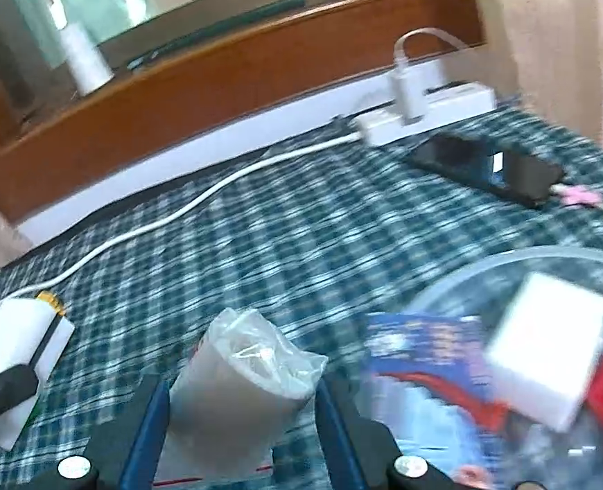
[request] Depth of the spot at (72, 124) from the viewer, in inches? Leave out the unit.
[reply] 20.4
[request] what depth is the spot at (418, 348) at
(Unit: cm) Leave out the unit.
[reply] 19.1
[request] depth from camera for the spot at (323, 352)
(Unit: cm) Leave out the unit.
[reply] 28.3
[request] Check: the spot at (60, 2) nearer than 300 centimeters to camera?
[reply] yes
